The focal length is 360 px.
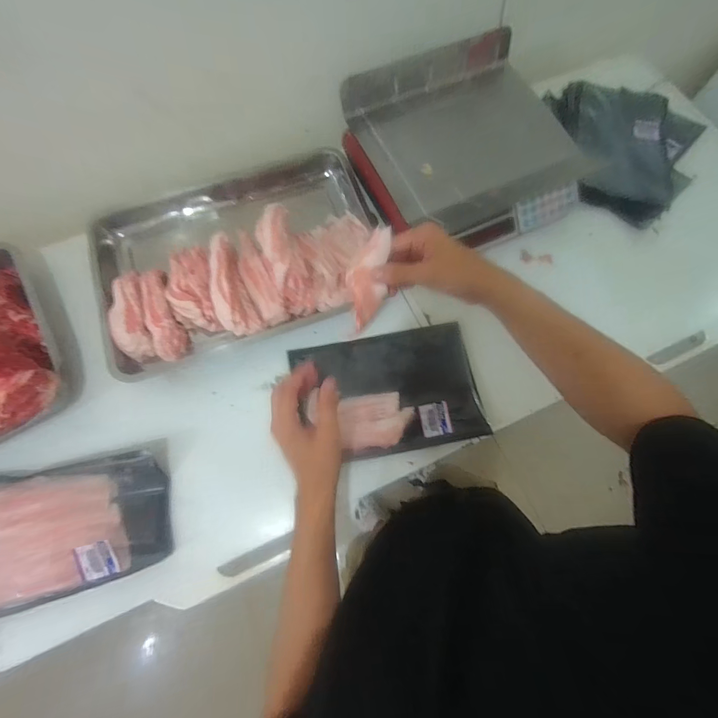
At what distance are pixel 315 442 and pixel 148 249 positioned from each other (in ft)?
1.74

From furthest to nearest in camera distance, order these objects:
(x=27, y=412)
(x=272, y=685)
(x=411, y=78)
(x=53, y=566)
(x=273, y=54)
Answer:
(x=273, y=54) > (x=411, y=78) > (x=27, y=412) > (x=53, y=566) > (x=272, y=685)

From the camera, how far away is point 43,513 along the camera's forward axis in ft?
1.68

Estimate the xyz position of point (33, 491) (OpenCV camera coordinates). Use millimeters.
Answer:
(-473, 193, 520)

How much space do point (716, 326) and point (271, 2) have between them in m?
1.05

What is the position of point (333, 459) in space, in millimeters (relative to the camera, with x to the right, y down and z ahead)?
(-30, 119, 423)

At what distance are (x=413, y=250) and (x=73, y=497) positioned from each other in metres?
0.59

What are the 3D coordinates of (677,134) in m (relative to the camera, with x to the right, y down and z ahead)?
(0.681, -0.480, 0.766)

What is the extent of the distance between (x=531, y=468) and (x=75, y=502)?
1.47 meters

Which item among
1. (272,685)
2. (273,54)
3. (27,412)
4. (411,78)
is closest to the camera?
(272,685)

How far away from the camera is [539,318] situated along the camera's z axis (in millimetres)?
392

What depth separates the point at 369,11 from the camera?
0.70 meters

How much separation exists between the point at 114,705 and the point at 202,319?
2.13m

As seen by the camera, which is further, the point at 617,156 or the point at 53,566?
the point at 617,156

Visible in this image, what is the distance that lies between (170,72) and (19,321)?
509 mm

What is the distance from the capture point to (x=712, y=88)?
1.07 m

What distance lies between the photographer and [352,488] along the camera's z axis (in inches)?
22.06

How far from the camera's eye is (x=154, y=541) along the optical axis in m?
0.52

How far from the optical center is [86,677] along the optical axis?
63.25 inches

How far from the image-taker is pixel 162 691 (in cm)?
177.0

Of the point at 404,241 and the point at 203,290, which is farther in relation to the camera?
the point at 203,290

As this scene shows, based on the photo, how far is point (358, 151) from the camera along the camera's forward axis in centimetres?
65.5

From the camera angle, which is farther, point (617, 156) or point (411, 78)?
point (617, 156)
